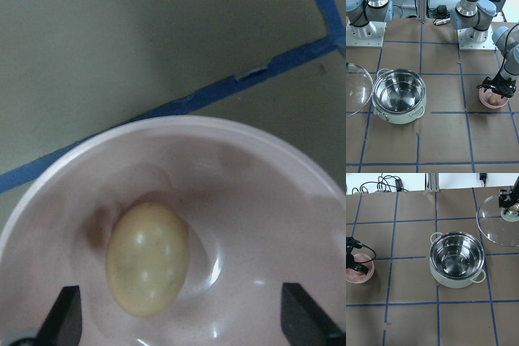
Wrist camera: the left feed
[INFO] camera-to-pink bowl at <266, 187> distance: 6.9 inches
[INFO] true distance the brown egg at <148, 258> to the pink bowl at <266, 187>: 2.8 inches
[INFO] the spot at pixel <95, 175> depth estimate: 6.3 inches
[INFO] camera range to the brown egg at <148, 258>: 6.4 inches
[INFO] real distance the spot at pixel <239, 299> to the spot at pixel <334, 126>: 4.5 inches
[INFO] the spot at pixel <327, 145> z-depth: 7.8 inches
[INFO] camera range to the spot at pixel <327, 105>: 7.7 inches
